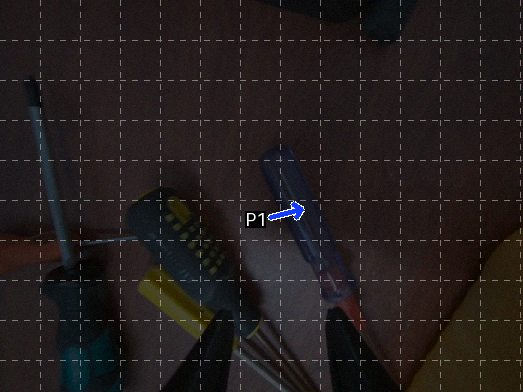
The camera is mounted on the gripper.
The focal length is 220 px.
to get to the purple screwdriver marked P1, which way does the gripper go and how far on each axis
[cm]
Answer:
0.9 right, 3.1 up, 3.6 forward
